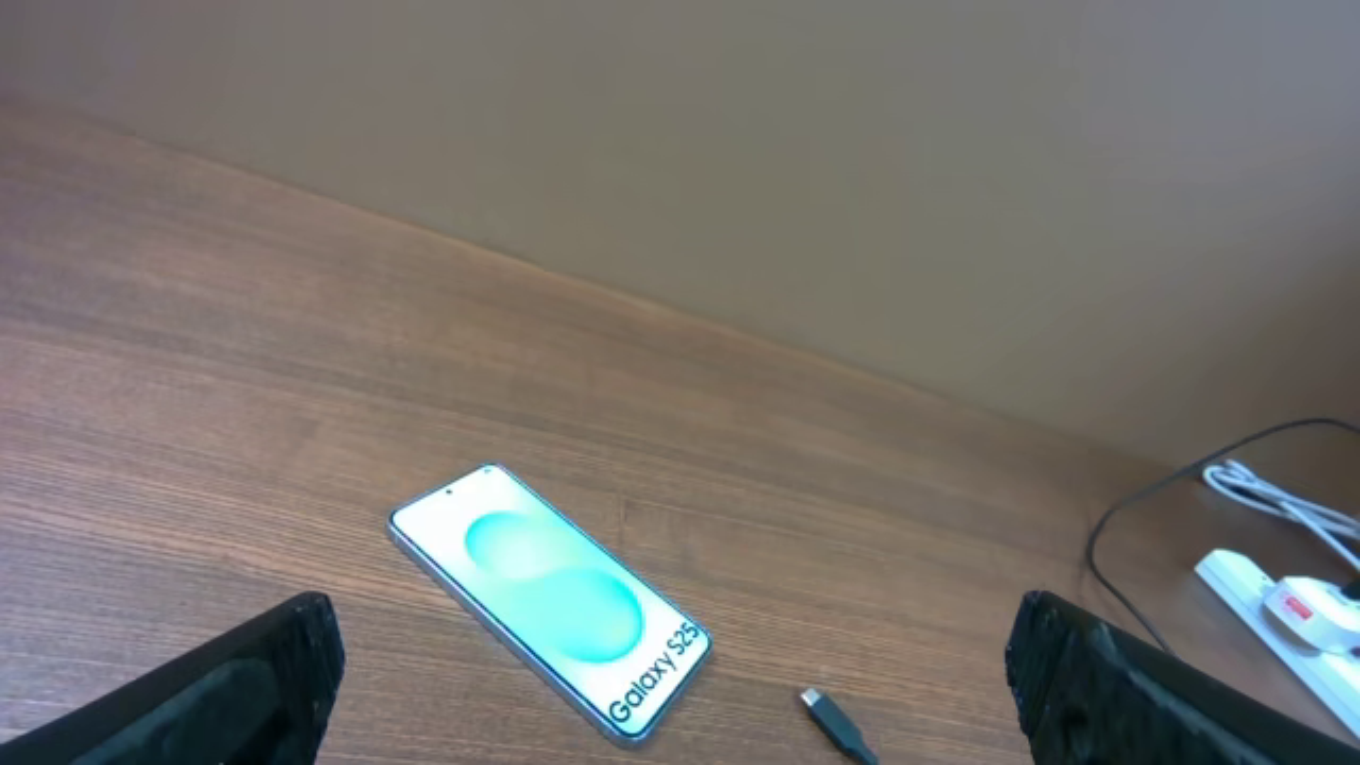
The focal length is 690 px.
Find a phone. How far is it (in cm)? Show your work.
Pixel: (591, 627)
Edges: (440, 489), (673, 698)
Apparent size = sqrt((673 - 440)**2 + (698 - 489)**2) = 313 px
Real size ~ 14.7 cm
Distance from the camera = focal length * real size / apparent size = 690 * 14.7 / 313 = 32.4 cm
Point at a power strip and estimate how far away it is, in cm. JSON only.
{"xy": [1220, 570], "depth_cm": 56.8}
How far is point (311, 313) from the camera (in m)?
0.42
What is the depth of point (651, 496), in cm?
39.8
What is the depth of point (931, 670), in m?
0.36
